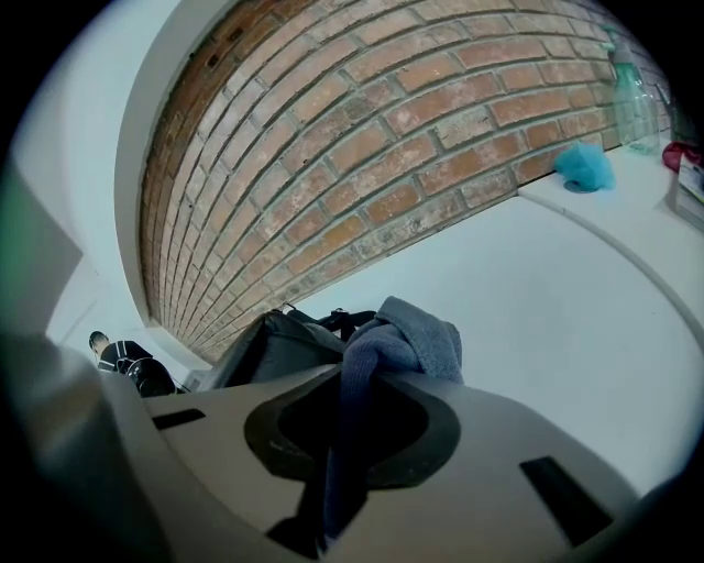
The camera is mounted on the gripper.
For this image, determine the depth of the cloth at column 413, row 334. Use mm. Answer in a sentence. The z-distance from the camera to the cloth at column 413, row 334 is 98 mm.
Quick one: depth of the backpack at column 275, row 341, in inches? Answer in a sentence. The backpack at column 275, row 341 sits 5 in from the camera.
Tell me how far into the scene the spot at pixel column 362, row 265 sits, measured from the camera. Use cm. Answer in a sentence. The distance between the lens and the spot at pixel column 362, row 265 is 39 cm.
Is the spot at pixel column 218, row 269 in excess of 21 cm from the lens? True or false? true
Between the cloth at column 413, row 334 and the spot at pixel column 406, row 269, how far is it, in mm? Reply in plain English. Straight-line distance, the spot at pixel column 406, row 269 to the cloth at column 413, row 334: 222 mm.
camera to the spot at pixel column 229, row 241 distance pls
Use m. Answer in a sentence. The distance from the camera to the spot at pixel column 229, row 241 is 0.40 m.
